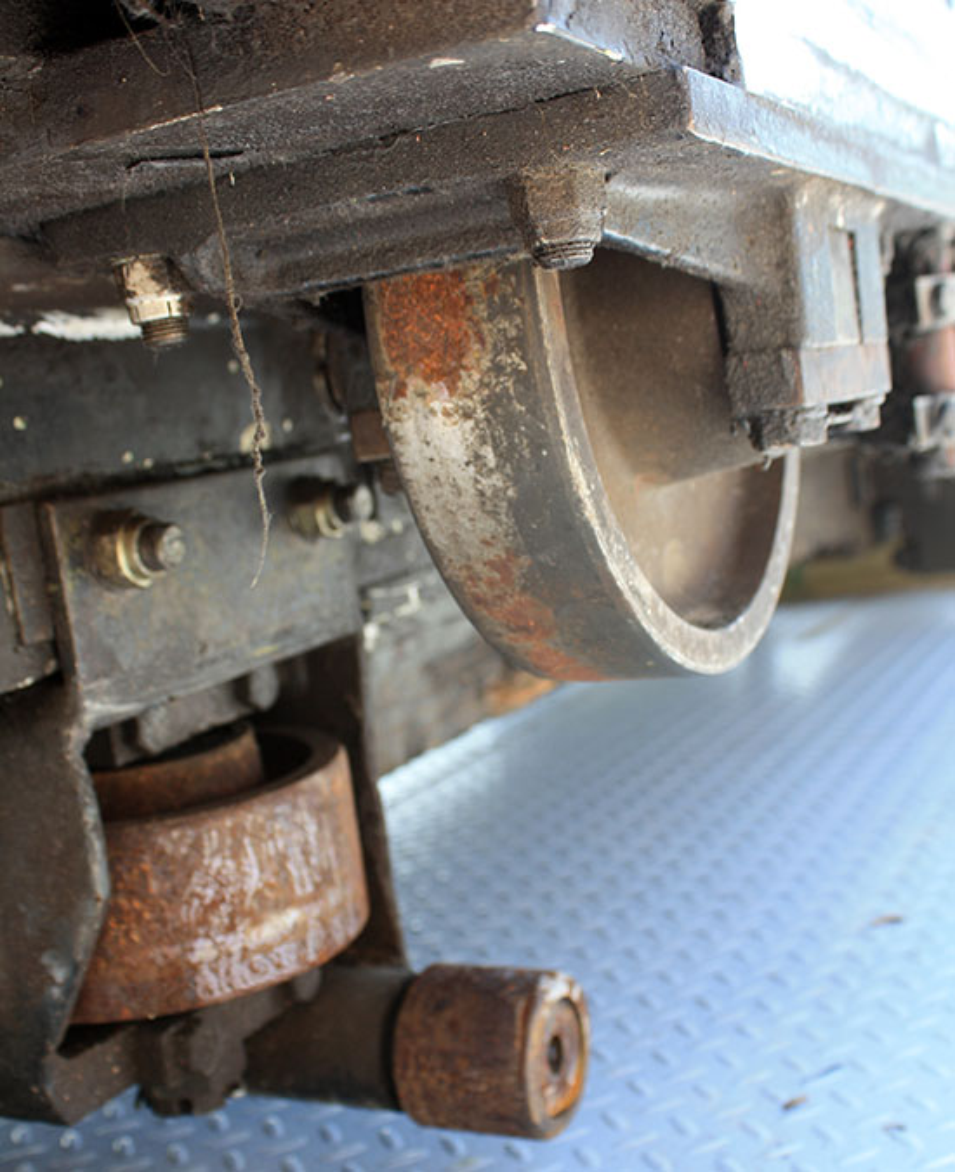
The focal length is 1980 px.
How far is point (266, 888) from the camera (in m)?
1.028
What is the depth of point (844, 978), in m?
1.292
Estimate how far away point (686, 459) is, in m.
0.999
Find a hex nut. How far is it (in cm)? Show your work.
Location: (134, 549)
Edge pixels: (89, 549), (184, 549)
Span in the image = 184 - 89 = 95 px
Physical span: about 4.6 cm
Depth = focal length * physical span / span in the image = 1980 * 4.6 / 95 = 95.9 cm
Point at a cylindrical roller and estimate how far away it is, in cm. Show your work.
Location: (230, 889)
Edge pixels: (73, 1018), (351, 789)
Span in the image = sqrt((351 - 73)^2 + (1018 - 789)^2) = 360 px
Physical span: about 18.4 cm
Depth = focal length * physical span / span in the image = 1980 * 18.4 / 360 = 101.2 cm
